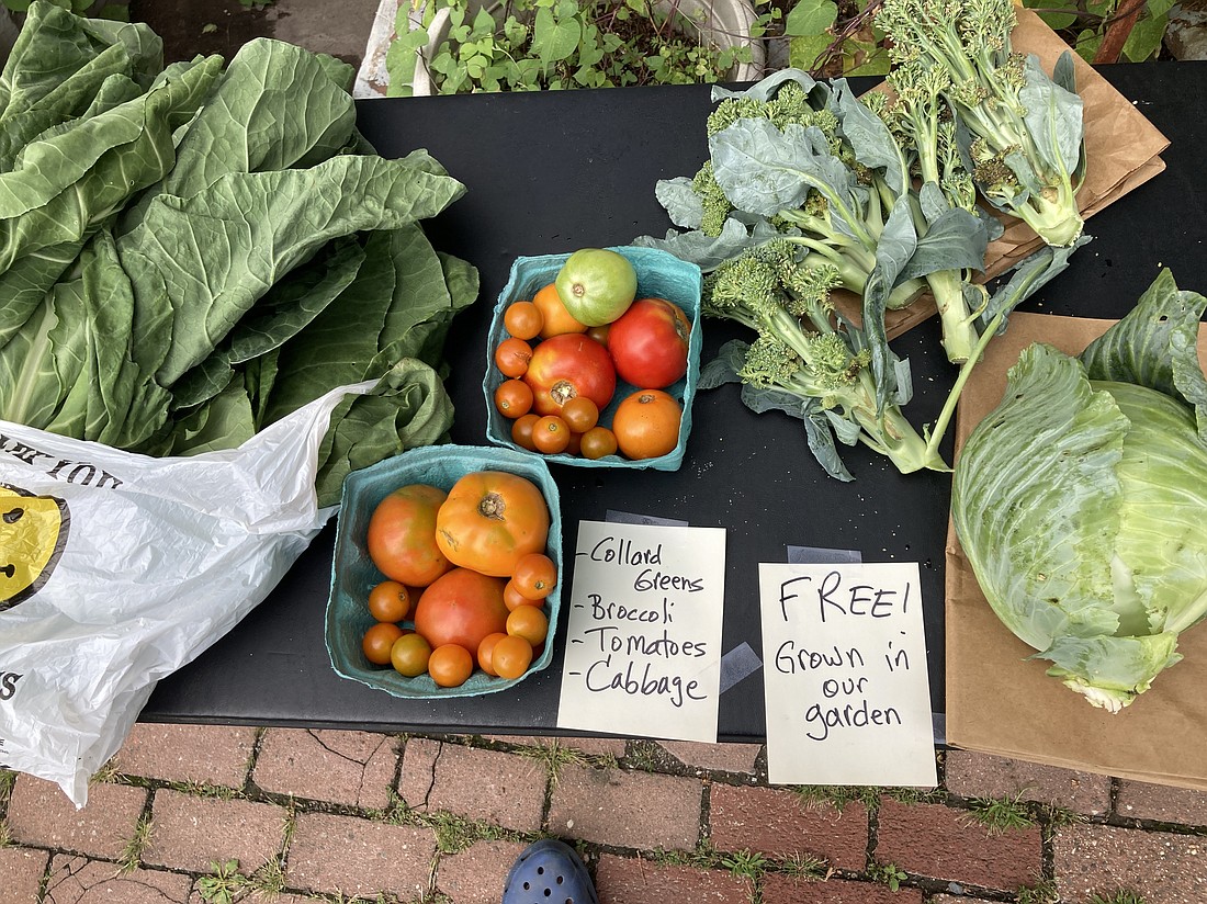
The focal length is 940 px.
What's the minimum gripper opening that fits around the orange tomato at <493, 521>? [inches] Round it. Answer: 3 inches.
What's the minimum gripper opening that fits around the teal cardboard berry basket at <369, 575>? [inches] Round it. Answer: 7 inches.
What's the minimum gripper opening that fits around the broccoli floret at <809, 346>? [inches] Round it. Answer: 4 inches.
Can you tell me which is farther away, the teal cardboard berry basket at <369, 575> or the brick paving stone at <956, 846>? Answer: The brick paving stone.
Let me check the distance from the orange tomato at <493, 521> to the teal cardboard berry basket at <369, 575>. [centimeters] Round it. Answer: 12 centimeters.
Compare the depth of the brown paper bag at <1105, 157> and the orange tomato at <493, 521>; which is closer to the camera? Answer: The orange tomato.
